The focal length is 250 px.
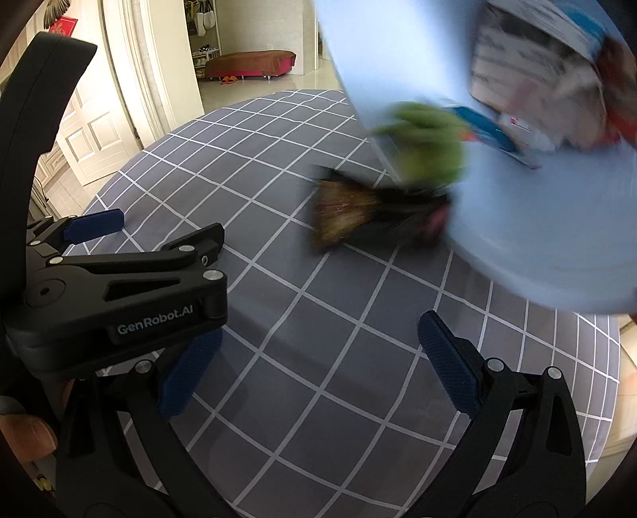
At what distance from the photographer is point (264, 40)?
2031mm

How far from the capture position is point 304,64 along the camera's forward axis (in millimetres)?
2254

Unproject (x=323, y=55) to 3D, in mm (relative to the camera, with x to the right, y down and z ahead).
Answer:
(65, -2823, 2878)

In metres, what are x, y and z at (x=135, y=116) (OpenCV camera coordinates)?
(-1.148, -0.804, 1.049)

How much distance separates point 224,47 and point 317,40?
45.86 inches

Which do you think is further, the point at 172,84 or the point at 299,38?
the point at 299,38

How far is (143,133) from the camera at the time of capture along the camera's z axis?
115.6 cm

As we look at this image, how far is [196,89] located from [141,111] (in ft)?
1.277

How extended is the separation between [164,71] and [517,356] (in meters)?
1.671

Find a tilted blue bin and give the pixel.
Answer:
(538, 239)

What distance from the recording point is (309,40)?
205.8cm

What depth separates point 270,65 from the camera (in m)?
2.076

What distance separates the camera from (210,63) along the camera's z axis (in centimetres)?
217.2

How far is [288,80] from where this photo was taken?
7.403 feet

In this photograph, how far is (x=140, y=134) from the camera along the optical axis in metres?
1.170

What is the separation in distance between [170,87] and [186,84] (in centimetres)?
11.6
